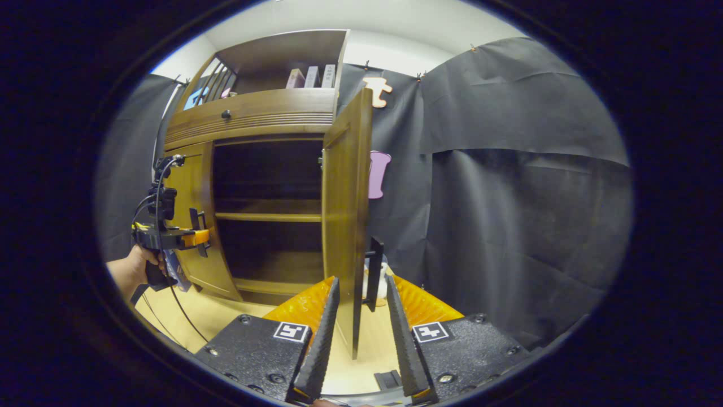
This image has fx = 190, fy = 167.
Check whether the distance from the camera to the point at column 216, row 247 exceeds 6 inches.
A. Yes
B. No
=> A
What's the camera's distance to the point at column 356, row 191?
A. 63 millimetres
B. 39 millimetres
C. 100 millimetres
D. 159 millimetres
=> D
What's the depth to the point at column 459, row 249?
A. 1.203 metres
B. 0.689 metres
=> B
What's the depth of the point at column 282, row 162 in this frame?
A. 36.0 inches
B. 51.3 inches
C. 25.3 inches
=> C
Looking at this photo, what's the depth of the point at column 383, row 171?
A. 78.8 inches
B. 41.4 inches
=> B
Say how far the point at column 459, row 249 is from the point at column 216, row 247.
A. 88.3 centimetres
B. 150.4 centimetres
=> A
